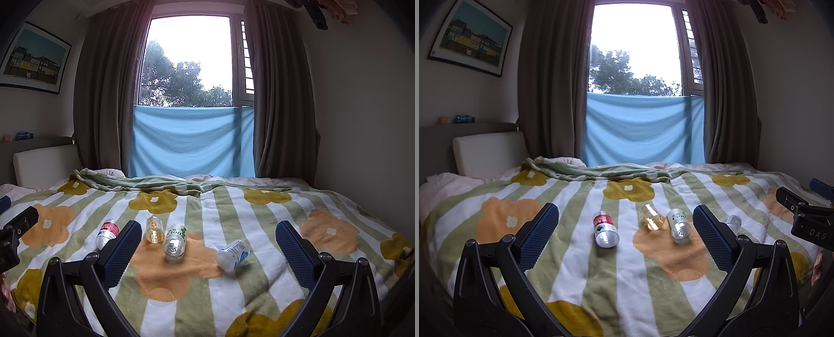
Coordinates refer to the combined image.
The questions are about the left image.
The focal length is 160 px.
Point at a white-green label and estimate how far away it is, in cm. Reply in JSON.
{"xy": [176, 232], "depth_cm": 44.4}
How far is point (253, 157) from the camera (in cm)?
134.2
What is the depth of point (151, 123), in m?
1.24
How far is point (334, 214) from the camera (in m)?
0.53
